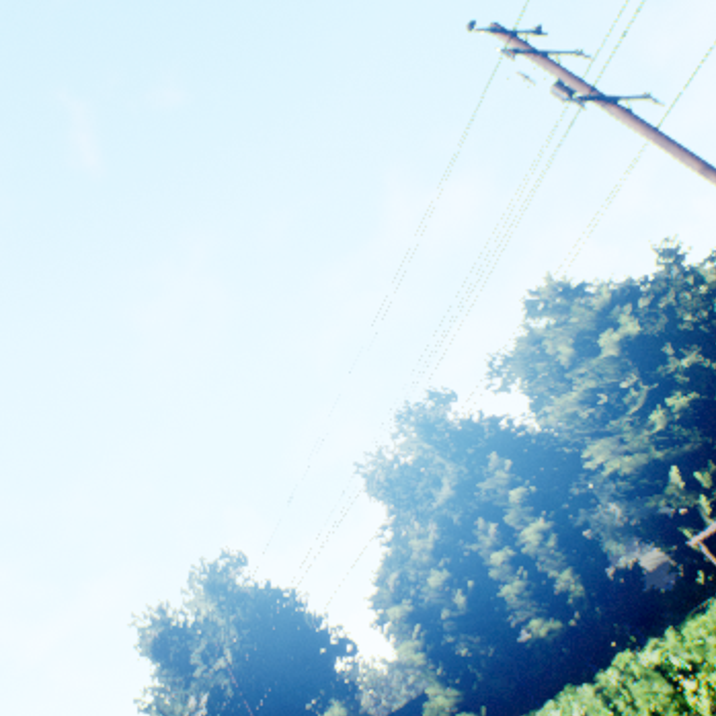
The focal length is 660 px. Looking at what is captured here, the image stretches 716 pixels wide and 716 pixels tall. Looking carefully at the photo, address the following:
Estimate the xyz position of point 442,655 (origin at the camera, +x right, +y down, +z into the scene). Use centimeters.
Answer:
(486, 1836, 3999)

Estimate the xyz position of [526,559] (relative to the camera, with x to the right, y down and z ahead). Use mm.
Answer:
(11311, 14260, 46769)

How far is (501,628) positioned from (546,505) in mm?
12604

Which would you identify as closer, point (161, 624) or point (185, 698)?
point (185, 698)

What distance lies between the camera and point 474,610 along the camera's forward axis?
4251 cm

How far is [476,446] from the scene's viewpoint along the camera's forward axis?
62377 millimetres

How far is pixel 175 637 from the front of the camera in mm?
56701

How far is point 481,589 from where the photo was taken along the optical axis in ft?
147

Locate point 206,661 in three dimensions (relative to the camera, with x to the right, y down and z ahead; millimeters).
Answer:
(-12678, 25177, 51292)

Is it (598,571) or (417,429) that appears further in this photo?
(417,429)

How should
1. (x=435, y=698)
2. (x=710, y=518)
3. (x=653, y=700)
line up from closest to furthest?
(x=653, y=700)
(x=435, y=698)
(x=710, y=518)

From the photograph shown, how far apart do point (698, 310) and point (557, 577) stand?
20580 mm

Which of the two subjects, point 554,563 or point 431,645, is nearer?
point 431,645

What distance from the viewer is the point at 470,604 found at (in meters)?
42.3

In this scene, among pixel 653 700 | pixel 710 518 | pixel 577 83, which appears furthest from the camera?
pixel 710 518

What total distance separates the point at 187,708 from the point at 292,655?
12.5 meters

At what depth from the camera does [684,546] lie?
1886 inches

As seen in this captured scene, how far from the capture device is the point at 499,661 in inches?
1614

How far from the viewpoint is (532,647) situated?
141 ft

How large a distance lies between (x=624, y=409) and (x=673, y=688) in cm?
3936

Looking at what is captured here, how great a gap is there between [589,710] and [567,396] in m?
37.5

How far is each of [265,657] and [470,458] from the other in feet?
86.7

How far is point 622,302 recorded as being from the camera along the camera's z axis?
80.3 m
